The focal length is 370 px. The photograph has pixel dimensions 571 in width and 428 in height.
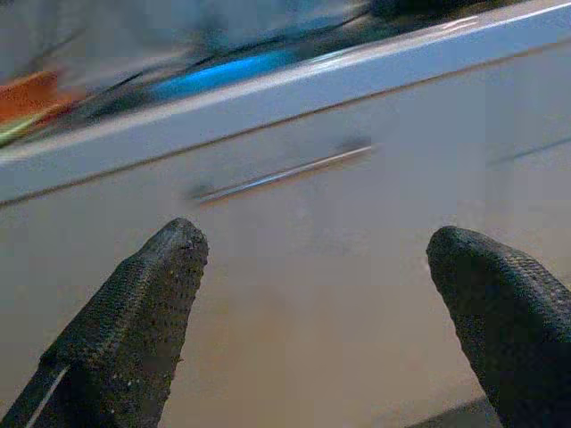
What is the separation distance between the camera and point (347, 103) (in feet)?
1.272

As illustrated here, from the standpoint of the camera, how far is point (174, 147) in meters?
0.367

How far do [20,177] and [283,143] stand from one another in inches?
10.36

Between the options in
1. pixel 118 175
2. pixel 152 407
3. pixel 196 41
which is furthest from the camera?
pixel 196 41

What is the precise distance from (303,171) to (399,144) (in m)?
0.121

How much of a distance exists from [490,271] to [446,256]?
18mm

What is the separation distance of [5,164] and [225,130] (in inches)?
8.36

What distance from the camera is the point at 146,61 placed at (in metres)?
0.820

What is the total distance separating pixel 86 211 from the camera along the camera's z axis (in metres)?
0.380

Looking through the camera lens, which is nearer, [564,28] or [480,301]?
[480,301]

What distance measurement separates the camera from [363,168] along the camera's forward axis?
43.0 cm

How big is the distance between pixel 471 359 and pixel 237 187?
1.096 ft

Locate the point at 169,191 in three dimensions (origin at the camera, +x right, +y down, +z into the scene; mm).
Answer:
(-126, -25, 389)

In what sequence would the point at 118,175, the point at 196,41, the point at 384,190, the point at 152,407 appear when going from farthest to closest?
the point at 196,41 → the point at 384,190 → the point at 118,175 → the point at 152,407

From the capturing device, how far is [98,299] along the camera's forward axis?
0.068m

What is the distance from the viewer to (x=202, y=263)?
10.3 centimetres

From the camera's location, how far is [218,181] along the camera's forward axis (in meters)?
0.394

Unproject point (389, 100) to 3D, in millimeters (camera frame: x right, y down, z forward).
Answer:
(115, -127, 397)

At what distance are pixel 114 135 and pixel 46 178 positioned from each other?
81mm

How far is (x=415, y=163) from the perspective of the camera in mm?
445

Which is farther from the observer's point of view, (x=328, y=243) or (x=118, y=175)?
(x=328, y=243)

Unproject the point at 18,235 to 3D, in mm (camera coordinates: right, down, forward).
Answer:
(-281, 22, 377)

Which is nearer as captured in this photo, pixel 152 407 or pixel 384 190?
pixel 152 407
